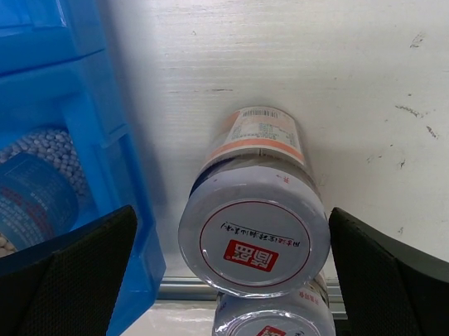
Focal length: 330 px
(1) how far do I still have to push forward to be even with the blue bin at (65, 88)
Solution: Something like 3.2 cm.
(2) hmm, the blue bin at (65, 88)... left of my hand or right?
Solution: Easy: left.
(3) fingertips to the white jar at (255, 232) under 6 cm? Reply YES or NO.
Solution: YES
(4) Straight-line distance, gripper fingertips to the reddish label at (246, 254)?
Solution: Close to 2.4 cm.
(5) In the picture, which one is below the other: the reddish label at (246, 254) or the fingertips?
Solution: In the picture, the reddish label at (246, 254) is below the fingertips.
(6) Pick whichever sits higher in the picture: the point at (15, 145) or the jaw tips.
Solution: The point at (15, 145) is higher in the picture.
